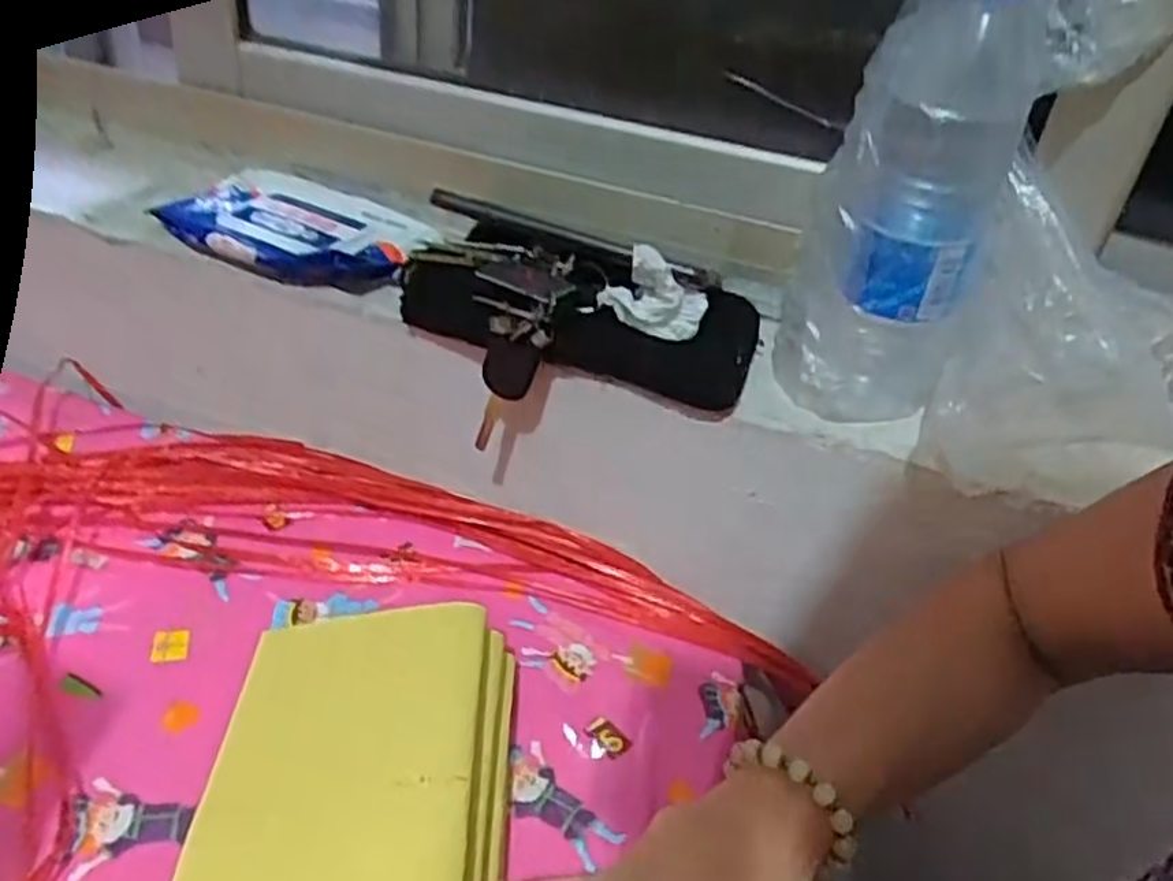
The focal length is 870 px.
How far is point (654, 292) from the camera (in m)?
0.469
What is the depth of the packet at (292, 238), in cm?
55.6
